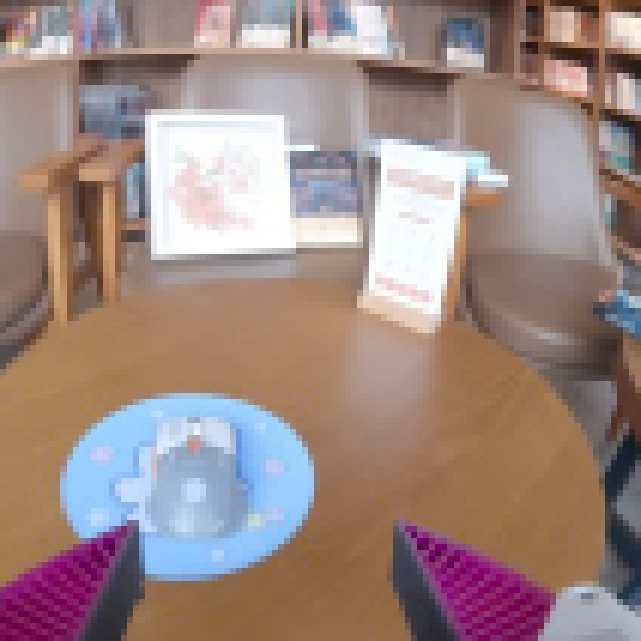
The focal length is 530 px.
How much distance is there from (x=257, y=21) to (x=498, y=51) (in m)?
1.029

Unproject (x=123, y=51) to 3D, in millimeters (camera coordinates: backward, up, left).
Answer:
(-1772, 1059, 742)

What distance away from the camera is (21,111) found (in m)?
1.062

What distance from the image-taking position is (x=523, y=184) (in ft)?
4.003

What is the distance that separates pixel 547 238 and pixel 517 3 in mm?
1197

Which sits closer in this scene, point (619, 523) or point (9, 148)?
point (619, 523)

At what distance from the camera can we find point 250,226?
3.401ft

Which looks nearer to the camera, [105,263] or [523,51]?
[105,263]

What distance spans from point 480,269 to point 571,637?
107.1cm

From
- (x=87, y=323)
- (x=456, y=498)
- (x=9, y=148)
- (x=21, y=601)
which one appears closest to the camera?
(x=21, y=601)

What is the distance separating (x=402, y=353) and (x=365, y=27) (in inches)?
65.19

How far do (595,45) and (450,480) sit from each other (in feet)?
10.622

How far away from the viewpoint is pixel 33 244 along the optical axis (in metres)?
1.034

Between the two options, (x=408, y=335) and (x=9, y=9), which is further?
(x=9, y=9)

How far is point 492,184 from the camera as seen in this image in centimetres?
90.6

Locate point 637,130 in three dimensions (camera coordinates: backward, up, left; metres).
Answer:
(-2.593, 1.134, -1.928)

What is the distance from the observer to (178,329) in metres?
0.595

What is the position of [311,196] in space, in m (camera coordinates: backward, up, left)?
(-1.104, 0.263, 0.016)

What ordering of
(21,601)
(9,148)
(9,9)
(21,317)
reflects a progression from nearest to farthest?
(21,601) → (21,317) → (9,148) → (9,9)

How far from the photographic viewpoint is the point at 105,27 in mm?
1719

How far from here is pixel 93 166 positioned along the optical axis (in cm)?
85.9

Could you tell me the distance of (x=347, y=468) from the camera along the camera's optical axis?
429 millimetres
